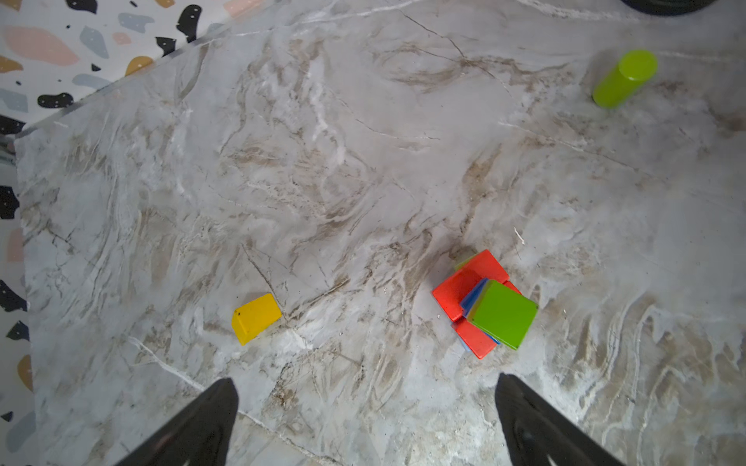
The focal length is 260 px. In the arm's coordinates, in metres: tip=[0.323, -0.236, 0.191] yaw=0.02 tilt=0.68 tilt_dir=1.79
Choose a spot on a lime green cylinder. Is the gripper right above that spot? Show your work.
Lime green cylinder: at (635, 68)
Spot straight below the gripper: (393, 334)
Gap right in the picture ≈ 0.223 m
Gap up in the picture ≈ 0.221 m
Picture right, in the arm's axes = (cos(yaw), sin(yaw)) = (cos(0.02), sin(0.02)) = (1.000, 0.020)
Picture up, in the arm's axes = (-sin(yaw), cos(yaw)) = (-0.020, 1.000)
Move = gap right × picture right + gap up × picture up = 0.223 × (1.000, 0.020) + 0.221 × (-0.020, 1.000) = (0.219, 0.225) m
New position = tip + move = (0.323, -0.236) + (0.219, 0.225) = (0.542, -0.011) m
Distance to move = √(0.219² + 0.225²) = 0.314 m
Lined up (within 0.02 m)? 0.314 ≥ 0.02, so no
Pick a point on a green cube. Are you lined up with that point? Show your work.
Green cube: at (503, 313)
Spot straight below the gripper: (393, 334)
Gap right in the picture ≈ 0.073 m
Gap up in the picture ≈ 0.025 m
Picture right, in the arm's axes = (cos(yaw), sin(yaw)) = (cos(0.02), sin(0.02)) = (1.000, 0.020)
Picture up, in the arm's axes = (-sin(yaw), cos(yaw)) = (-0.020, 1.000)
Move = gap right × picture right + gap up × picture up = 0.073 × (1.000, 0.020) + 0.025 × (-0.020, 1.000) = (0.072, 0.026) m
New position = tip + move = (0.323, -0.236) + (0.072, 0.026) = (0.395, -0.210) m
Distance to move = √(0.072² + 0.026²) = 0.077 m
Lined up (within 0.02 m)? 0.077 ≥ 0.02, so no
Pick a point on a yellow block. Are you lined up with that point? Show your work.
Yellow block: at (257, 314)
Spot straight below the gripper: (393, 334)
Gap right in the picture ≈ -0.145 m
Gap up in the picture ≈ 0.020 m
Picture right, in the arm's axes = (cos(yaw), sin(yaw)) = (cos(0.02), sin(0.02)) = (1.000, 0.020)
Picture up, in the arm's axes = (-sin(yaw), cos(yaw)) = (-0.020, 1.000)
Move = gap right × picture right + gap up × picture up = -0.145 × (1.000, 0.020) + 0.020 × (-0.020, 1.000) = (-0.145, 0.017) m
New position = tip + move = (0.323, -0.236) + (-0.145, 0.017) = (0.178, -0.219) m
Distance to move = √((-0.145)² + 0.017²) = 0.146 m
Lined up (within 0.02 m)? 0.146 ≥ 0.02, so no
